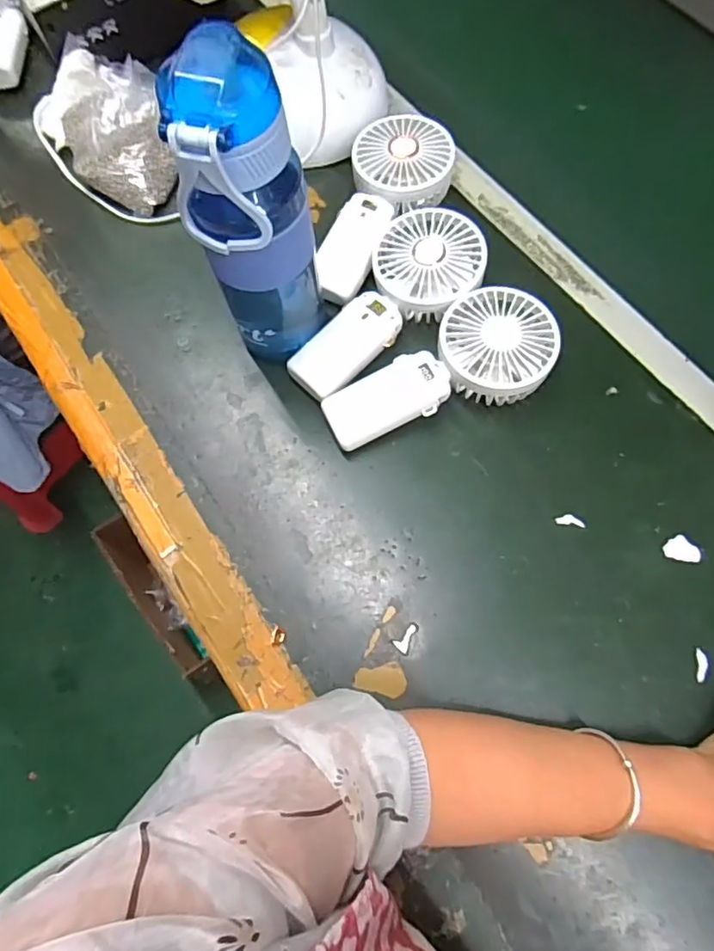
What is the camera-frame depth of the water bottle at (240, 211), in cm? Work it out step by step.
Opposite edges: (199, 25), (284, 361)
Physical size across the line of sight: about 22.9 cm
Size in pixels = sqrt((284 - 199)^2 + (361 - 25)^2) = 347 px
Focal length: about 570 px
Depth = focal length * physical size / size in pixels = 570 * 22.9 / 347 = 37.6 cm
